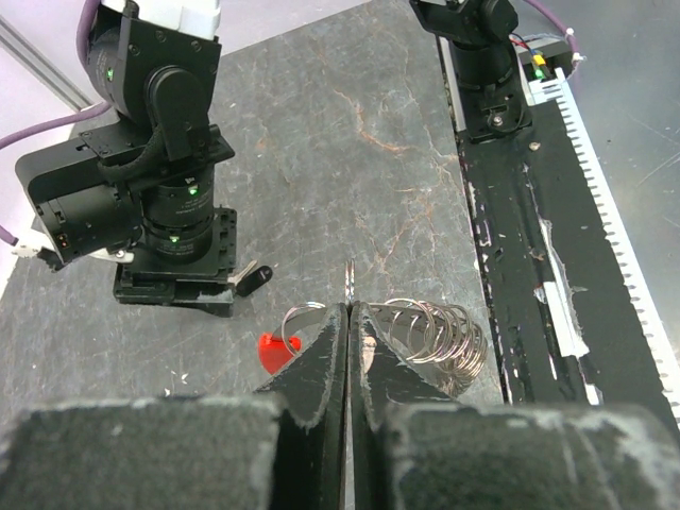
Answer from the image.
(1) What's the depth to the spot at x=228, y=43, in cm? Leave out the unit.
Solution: 83.9
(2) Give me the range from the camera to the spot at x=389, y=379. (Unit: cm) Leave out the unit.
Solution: 8.5
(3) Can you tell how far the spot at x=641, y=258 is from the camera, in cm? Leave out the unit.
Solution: 38.4
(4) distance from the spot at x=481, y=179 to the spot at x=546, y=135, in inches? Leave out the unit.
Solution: 3.2
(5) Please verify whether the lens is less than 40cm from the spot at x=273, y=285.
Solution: No
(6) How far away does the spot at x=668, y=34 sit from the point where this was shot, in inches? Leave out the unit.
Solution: 19.2
